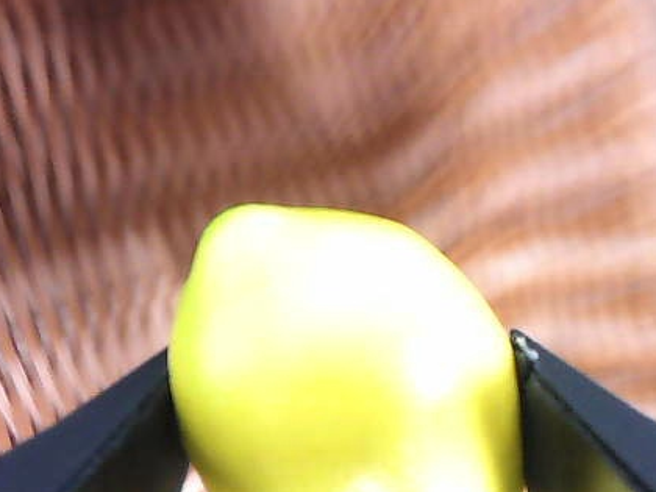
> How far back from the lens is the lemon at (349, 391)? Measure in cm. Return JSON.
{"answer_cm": 9.6}
